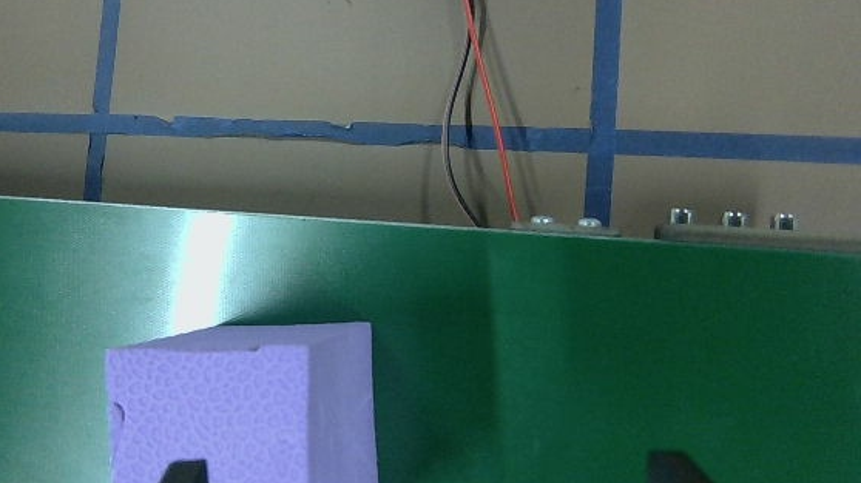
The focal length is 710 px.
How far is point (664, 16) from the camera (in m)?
0.281
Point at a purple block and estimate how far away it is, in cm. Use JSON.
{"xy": [244, 446], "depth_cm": 18.4}
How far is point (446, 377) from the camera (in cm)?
22.5
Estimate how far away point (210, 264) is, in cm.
24.9
